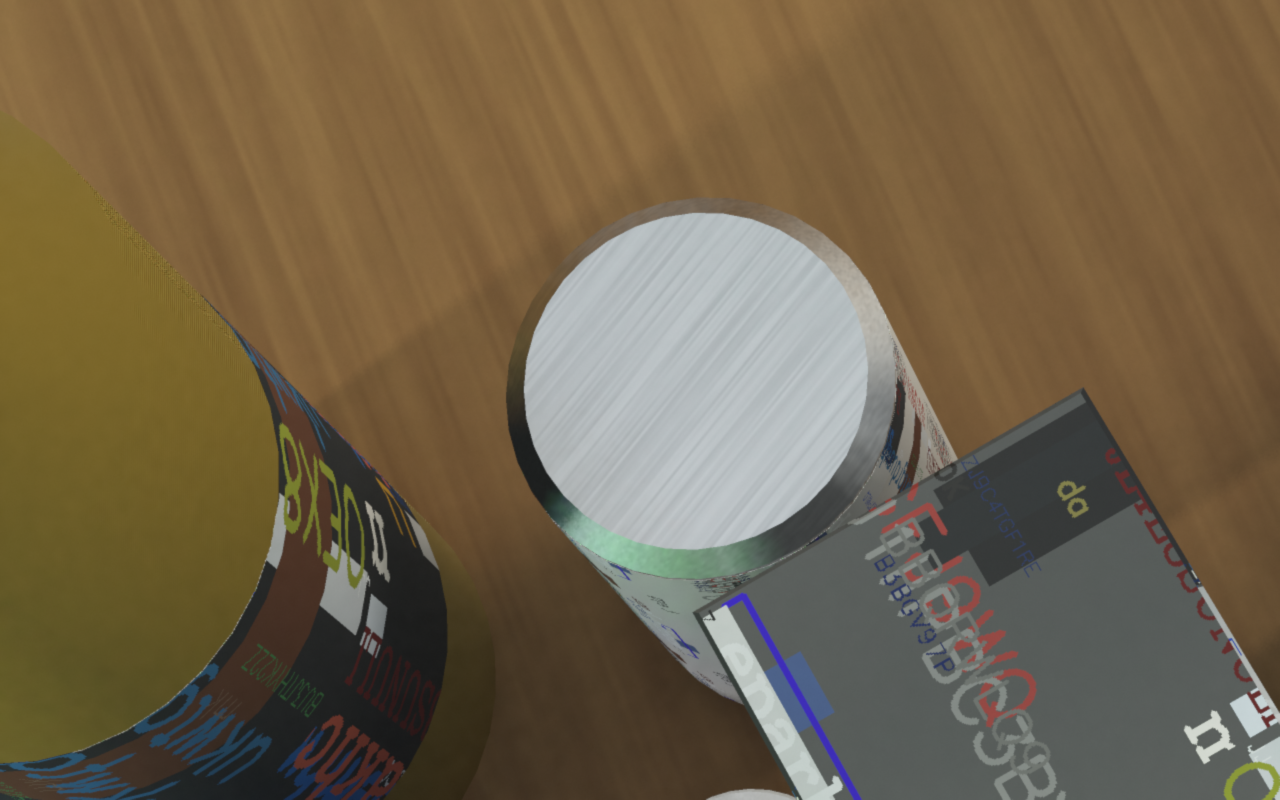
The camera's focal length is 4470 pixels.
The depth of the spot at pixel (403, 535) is 0.801 meters.
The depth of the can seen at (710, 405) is 0.738 meters.
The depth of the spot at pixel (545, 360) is 0.746 meters.
